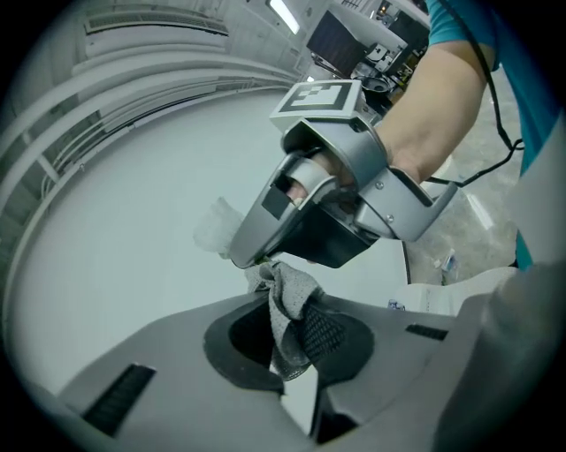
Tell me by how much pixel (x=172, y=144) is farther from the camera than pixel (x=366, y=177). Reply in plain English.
Something like 0.527 m.
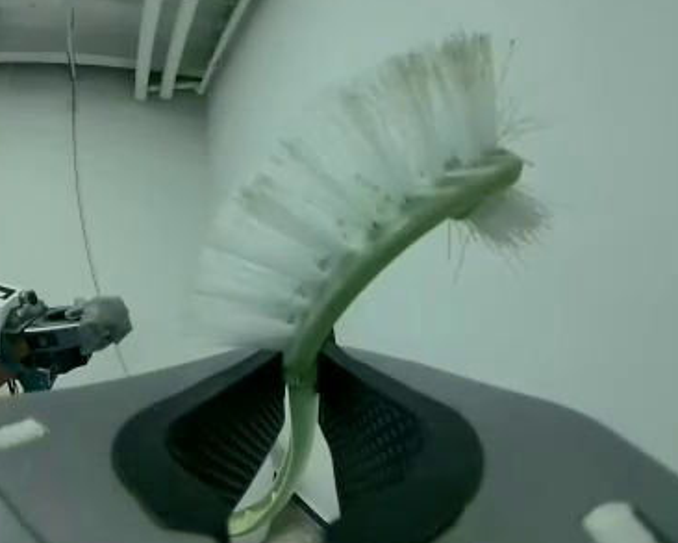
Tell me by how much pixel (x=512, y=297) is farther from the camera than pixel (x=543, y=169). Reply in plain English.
Something like 0.087 m.
